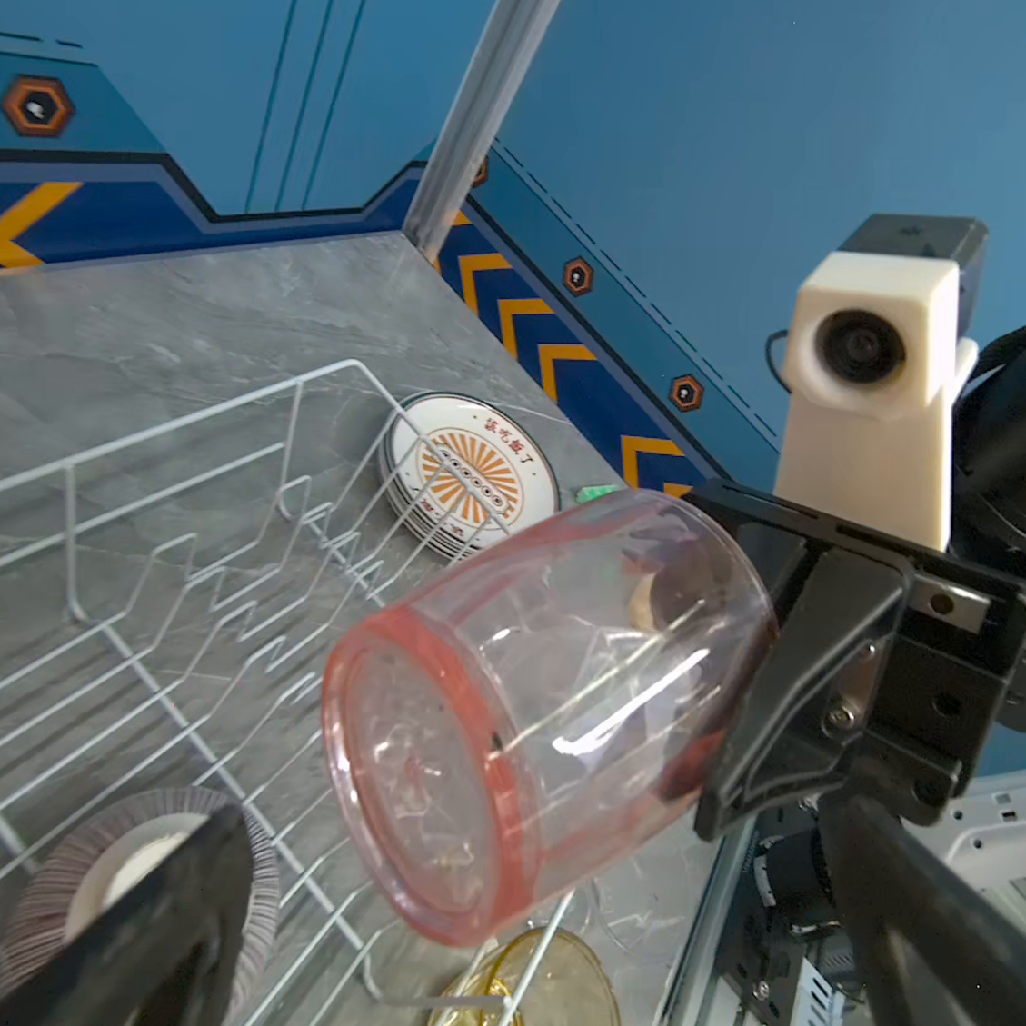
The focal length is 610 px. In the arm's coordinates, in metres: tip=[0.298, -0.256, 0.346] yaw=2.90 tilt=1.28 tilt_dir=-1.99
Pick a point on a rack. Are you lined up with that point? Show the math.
Rack: at (52, 643)
Going straight down, the gripper lands at: (410, 918)
Offset right in the picture ≈ -0.135 m
Offset up in the picture ≈ 0.162 m
Picture right, in the arm's axes = (cos(yaw), sin(yaw)) = (cos(2.90), sin(2.90)) = (-0.971, 0.239)
Picture up, in the arm's axes = (-sin(yaw), cos(yaw)) = (-0.239, -0.971)
Move = offset right × picture right + offset up × picture up = -0.135 × (-0.971, 0.239) + 0.162 × (-0.239, -0.971) = (0.092, -0.190) m
Goal = tip + move = (0.298, -0.256) + (0.092, -0.190) = (0.390, -0.446) m
Length of the move = √(0.092² + (-0.190)²) = 0.211 m
Lined up (within 0.02 m)? 0.211 ≥ 0.02, so no
